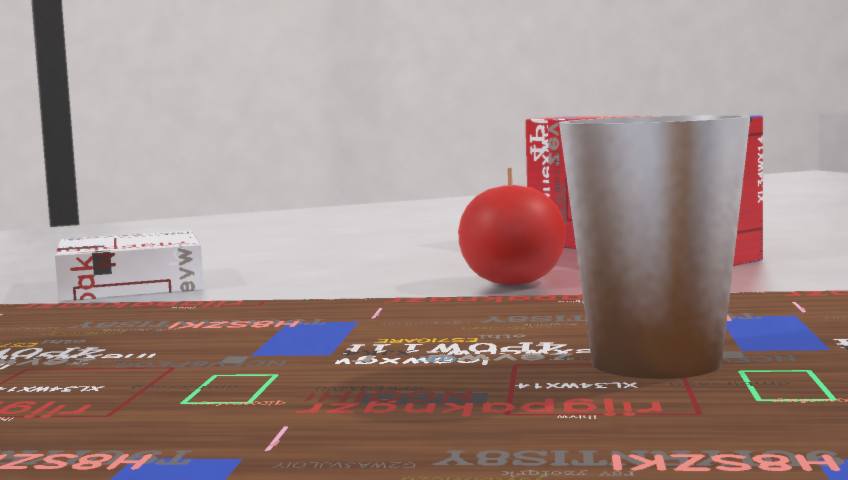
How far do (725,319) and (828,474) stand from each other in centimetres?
12.4

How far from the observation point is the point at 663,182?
16.15 inches

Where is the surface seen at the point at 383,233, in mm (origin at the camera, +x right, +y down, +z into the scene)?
(-32, -5, 901)

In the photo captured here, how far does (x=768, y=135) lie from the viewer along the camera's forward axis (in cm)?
330.6

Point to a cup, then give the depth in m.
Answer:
[656,237], 0.415 m

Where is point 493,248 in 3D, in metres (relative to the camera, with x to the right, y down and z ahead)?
(0.038, 0.005, 0.619)

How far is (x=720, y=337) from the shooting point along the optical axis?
436 mm

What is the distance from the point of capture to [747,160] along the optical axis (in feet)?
2.23

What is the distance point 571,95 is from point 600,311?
2.72m

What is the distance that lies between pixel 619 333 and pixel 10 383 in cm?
24.4

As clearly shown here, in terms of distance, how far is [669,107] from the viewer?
3.20 m

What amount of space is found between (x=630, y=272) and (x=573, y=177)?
43mm

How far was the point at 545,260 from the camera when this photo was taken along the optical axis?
0.63 metres

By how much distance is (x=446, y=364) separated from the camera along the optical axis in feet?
1.52

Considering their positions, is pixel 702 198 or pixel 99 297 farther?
pixel 99 297

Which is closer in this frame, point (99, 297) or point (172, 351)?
point (172, 351)

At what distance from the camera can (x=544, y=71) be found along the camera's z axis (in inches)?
121.01

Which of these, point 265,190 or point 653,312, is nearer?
point 653,312
